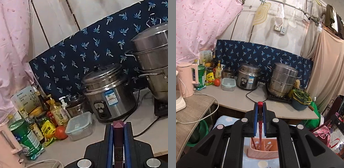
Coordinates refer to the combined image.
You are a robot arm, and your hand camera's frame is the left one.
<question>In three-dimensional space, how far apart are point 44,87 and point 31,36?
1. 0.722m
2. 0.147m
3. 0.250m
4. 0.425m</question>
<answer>4.</answer>
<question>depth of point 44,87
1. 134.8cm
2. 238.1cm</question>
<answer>1.</answer>
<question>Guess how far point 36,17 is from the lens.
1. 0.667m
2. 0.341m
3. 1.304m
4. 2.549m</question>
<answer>3.</answer>
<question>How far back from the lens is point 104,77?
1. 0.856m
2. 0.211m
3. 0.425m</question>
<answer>1.</answer>
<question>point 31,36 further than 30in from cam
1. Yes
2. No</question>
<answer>1.</answer>
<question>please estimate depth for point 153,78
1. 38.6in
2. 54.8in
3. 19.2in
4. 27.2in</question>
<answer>4.</answer>
